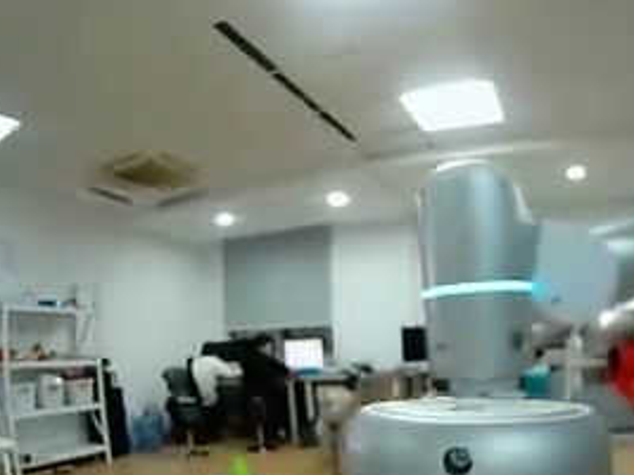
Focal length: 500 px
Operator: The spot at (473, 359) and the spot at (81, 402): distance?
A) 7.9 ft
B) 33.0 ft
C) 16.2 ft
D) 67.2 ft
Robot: C)
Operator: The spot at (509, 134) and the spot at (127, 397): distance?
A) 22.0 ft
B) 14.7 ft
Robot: B)
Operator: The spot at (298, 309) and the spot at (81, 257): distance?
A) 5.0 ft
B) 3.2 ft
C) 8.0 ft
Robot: C)
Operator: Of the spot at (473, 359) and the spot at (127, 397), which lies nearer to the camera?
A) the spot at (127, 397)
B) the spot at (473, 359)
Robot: B)
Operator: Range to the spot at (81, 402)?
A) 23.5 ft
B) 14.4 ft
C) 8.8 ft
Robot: B)
